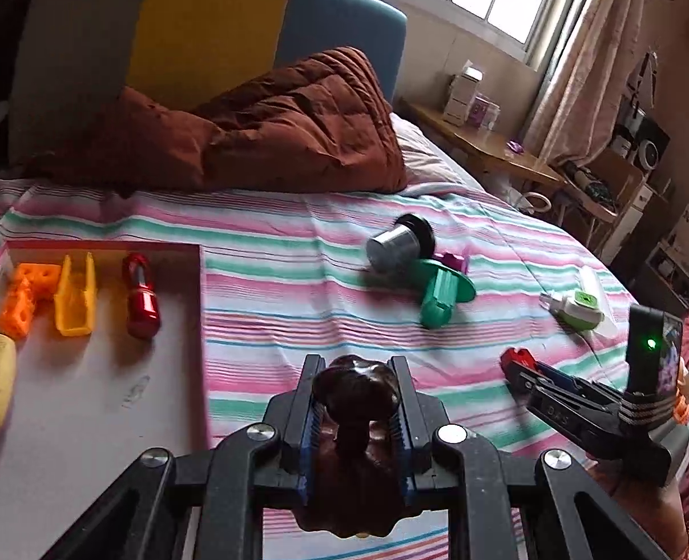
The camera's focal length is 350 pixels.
> How far does the red cylinder seen at (141,297) lie from the point of view of this shot? Roughly is fine.
207 millimetres.
> Of the brown quilt seen at (264,126) and the point at (374,500), which lies nearer to the camera?
The point at (374,500).
> From this vantage point, how far off is the point at (414,120)? Roughly is fine.
1190 millimetres.
> Tell me the distance from the camera to the pink-rimmed tray seen at (71,421). Roughly is fine.
148 millimetres.
